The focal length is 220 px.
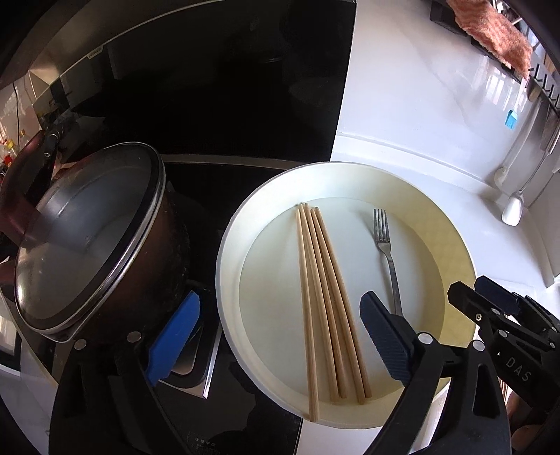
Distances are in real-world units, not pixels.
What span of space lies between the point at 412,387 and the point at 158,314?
0.539 ft

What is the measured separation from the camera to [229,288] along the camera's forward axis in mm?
184

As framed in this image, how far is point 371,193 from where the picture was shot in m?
0.274

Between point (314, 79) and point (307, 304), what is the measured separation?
28.1 centimetres

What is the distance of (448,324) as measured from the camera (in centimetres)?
18.2

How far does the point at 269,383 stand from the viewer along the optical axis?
0.467 feet

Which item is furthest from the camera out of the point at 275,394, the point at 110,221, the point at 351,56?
the point at 351,56

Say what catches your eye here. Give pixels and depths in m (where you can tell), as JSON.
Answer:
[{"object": "lidded dark pot", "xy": [87, 238]}, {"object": "metal fork", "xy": [385, 245], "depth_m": 0.249}, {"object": "black cooktop", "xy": [217, 182], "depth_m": 0.342}, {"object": "white bowl", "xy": [224, 252], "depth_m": 0.179}]

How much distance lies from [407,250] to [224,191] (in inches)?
11.18

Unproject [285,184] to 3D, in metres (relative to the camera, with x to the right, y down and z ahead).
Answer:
(0.006, -0.057, 0.243)

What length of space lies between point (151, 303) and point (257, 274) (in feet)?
0.398

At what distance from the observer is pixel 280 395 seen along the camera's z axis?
127 mm

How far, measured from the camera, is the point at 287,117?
0.290 metres

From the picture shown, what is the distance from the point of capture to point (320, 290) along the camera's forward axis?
21.4 cm

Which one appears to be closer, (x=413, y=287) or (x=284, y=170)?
(x=413, y=287)

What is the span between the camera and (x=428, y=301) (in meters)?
0.209

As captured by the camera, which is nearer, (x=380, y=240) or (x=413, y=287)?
(x=413, y=287)

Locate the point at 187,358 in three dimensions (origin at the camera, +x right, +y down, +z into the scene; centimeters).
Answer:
(-10.1, 13.5, 18.9)
